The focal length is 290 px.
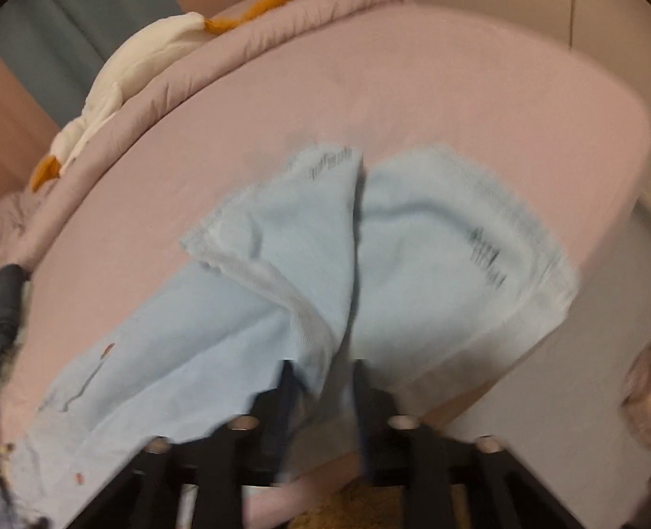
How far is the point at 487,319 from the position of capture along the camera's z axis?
0.417 ft

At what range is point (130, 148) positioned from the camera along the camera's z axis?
517 mm

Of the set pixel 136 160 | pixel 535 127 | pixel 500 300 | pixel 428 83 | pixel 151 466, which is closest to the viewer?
pixel 151 466

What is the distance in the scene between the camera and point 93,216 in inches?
16.79

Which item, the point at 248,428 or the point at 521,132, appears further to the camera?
the point at 521,132

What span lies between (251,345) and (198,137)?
37.8 centimetres

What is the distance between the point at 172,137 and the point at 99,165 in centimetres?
23.6

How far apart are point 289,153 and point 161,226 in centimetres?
17.0

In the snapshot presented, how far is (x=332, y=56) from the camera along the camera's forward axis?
40.8cm

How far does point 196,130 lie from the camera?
0.411 metres

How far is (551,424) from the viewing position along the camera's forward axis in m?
0.342

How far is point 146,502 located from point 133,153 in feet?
2.158

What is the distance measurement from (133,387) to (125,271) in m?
0.168

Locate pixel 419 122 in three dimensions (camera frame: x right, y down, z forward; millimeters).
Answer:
(93, -144, 256)

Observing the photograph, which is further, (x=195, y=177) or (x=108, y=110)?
(x=108, y=110)

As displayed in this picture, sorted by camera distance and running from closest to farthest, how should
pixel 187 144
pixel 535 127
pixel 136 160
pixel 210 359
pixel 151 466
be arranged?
pixel 151 466 → pixel 210 359 → pixel 535 127 → pixel 187 144 → pixel 136 160

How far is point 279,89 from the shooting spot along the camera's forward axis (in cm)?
38.7

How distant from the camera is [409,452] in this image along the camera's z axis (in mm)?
63

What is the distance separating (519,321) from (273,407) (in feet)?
0.405

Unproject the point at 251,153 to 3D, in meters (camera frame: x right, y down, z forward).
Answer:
(-0.084, -0.130, 0.310)

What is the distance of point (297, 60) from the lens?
44.2cm

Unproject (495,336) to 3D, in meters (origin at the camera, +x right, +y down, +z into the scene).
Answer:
(0.084, 0.033, 0.123)

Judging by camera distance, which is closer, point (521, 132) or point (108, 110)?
point (521, 132)
